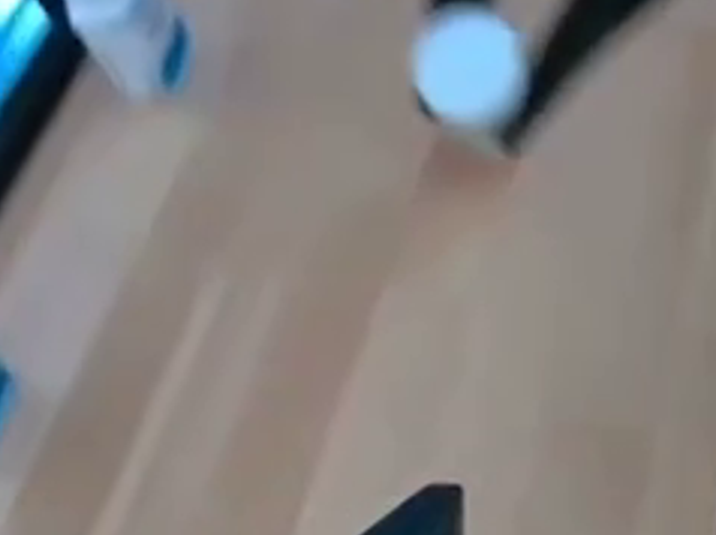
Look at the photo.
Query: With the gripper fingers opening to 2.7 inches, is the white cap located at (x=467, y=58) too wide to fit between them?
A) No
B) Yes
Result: A)
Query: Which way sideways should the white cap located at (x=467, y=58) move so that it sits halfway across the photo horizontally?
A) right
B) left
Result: B)
